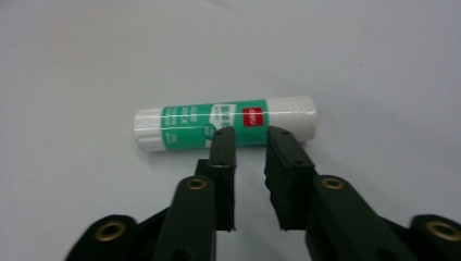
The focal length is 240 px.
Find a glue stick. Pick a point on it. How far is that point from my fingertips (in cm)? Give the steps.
Where the fingertips would meet: at (248, 148), depth ~ 11.2 cm
Glue stick: at (173, 127), depth ~ 13.1 cm
Forward = object depth - fingertip depth = 13.1 - 11.2 = 1.9 cm
Right of the fingertips ~ -4.0 cm
Down from the fingertips ~ -1.0 cm
Total distance = sqrt(forward**2 + right**2 + down**2) = sqrt(1.9**2 + (-4.0)**2 + (-1.0)**2) = 4.5 cm
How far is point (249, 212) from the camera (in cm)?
12.2
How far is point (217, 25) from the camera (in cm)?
20.2
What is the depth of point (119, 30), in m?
0.205
